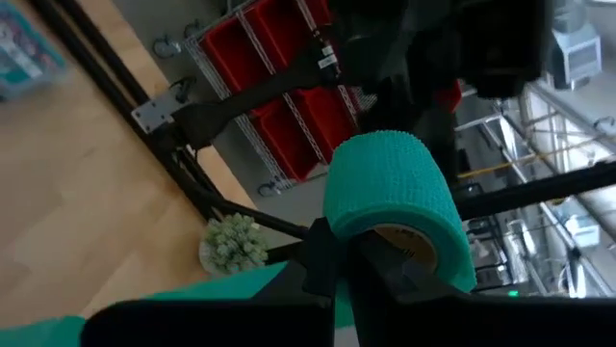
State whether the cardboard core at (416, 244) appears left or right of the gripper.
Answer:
right
